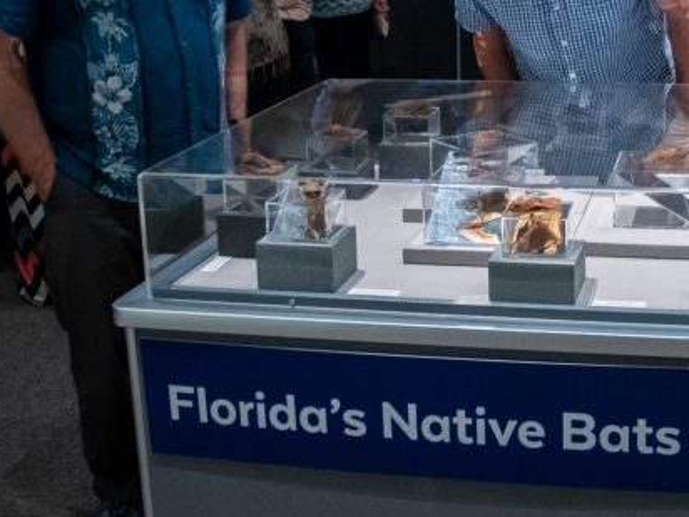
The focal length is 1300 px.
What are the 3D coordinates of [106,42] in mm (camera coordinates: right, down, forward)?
(-449, -411, 2517)

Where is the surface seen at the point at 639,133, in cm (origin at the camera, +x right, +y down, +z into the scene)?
(49, -21, 214)

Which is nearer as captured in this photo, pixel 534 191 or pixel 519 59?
pixel 534 191

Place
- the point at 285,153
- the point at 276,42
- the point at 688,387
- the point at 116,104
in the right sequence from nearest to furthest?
the point at 688,387, the point at 285,153, the point at 116,104, the point at 276,42

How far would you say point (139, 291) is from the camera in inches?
82.4

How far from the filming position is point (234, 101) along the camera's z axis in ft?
9.80

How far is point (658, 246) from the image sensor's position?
1.99 metres

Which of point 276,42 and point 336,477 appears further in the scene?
point 276,42

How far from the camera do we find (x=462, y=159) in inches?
81.8

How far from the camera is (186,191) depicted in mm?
2093

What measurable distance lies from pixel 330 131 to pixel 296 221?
289 millimetres

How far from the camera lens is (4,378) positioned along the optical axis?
13.2 ft

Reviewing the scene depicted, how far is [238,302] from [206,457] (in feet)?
0.86

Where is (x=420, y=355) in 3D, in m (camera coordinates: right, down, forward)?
(0.11, 0.14, 1.93)

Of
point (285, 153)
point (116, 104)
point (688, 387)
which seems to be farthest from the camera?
point (116, 104)

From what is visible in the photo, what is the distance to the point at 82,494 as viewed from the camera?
3263 millimetres

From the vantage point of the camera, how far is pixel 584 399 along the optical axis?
187 cm

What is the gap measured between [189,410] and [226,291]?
0.65 feet

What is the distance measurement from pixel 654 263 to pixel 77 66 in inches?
46.9

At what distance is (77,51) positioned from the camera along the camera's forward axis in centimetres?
254

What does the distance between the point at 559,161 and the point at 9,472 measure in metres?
1.92

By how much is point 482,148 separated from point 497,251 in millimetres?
274

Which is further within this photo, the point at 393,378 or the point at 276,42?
the point at 276,42
